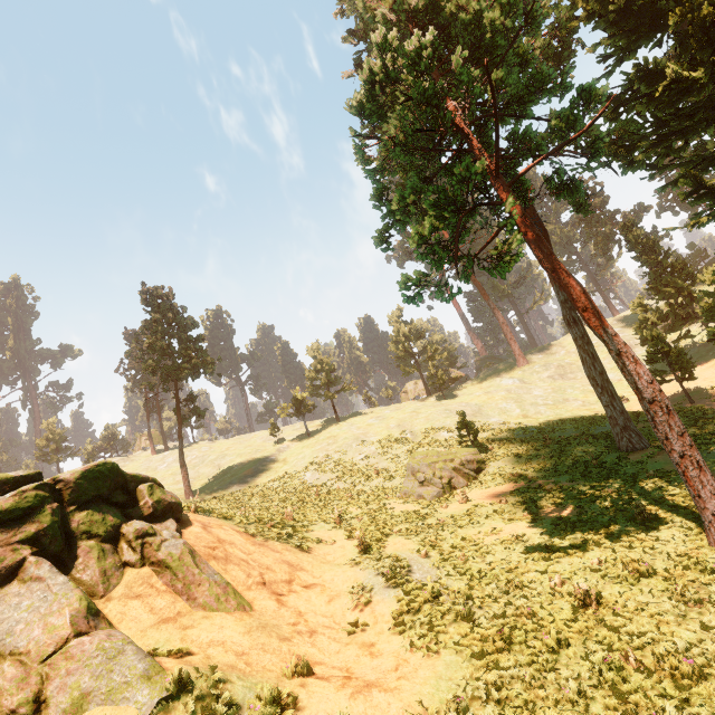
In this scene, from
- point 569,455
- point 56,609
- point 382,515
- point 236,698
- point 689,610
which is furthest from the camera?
point 569,455

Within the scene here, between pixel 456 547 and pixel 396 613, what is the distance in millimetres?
4607

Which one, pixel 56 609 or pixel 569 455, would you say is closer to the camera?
pixel 56 609

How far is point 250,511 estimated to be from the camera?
27000 mm

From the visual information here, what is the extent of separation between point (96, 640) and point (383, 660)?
6.47 metres

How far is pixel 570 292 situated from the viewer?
500 inches

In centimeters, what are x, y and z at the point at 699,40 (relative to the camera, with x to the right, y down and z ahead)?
(1363, -1260, 1423)

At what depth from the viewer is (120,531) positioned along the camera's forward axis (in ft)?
36.6

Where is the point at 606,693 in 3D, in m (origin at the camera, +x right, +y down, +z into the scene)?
(4.69, 6.34, 6.75)

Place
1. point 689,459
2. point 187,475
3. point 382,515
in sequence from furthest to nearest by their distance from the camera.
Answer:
1. point 187,475
2. point 382,515
3. point 689,459

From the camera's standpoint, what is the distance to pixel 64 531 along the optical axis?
10203 mm

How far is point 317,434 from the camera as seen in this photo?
4956cm

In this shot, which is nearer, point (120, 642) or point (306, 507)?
point (120, 642)

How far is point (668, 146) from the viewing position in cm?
1852

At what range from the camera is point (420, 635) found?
951cm

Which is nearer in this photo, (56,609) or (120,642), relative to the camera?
(120,642)

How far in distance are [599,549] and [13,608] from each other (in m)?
16.4

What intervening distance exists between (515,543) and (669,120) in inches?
914

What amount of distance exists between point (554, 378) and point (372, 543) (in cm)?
4211

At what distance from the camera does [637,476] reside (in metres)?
17.2

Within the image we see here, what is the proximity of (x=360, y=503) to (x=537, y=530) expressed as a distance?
11.1 m

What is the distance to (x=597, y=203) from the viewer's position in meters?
55.0

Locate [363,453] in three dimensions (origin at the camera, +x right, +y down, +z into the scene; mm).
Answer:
(601, 9343, 34969)
